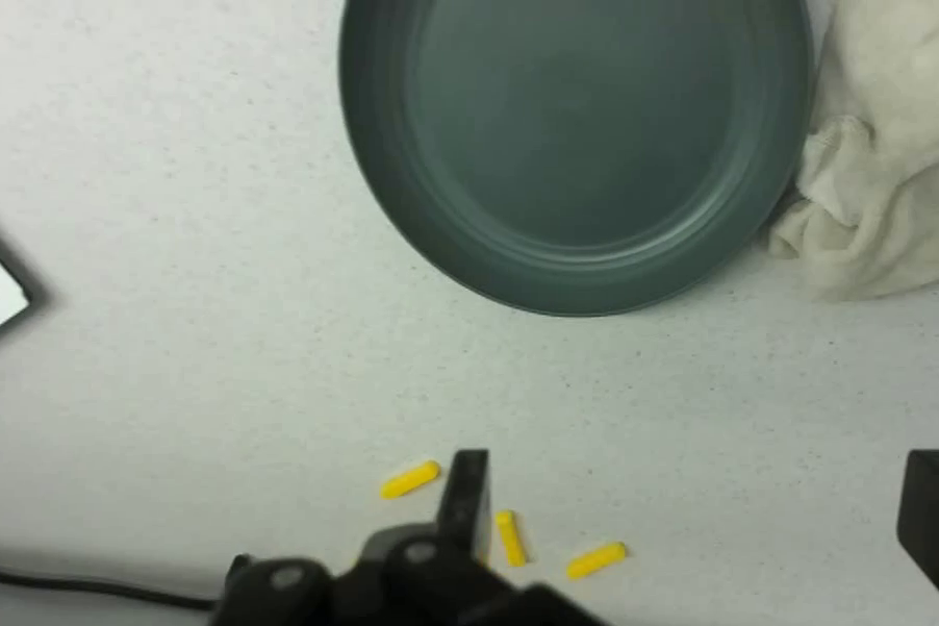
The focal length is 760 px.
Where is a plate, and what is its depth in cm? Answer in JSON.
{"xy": [576, 128], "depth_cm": 44.6}
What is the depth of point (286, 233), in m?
0.516
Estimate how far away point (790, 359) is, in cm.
50.8
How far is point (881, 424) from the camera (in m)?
0.524
